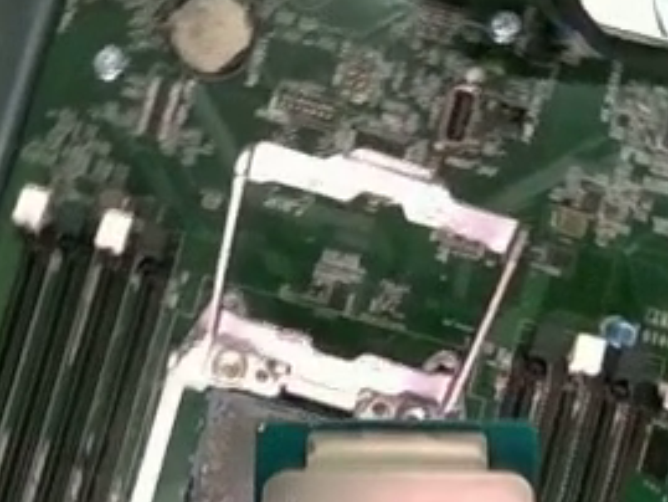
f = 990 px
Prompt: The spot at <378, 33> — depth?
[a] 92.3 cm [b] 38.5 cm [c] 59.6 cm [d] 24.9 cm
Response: [d] 24.9 cm

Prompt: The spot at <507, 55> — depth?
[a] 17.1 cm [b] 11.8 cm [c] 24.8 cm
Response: [c] 24.8 cm

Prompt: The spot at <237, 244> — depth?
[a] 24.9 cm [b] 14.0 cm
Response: [a] 24.9 cm

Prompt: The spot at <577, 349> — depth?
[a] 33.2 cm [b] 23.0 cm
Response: [b] 23.0 cm

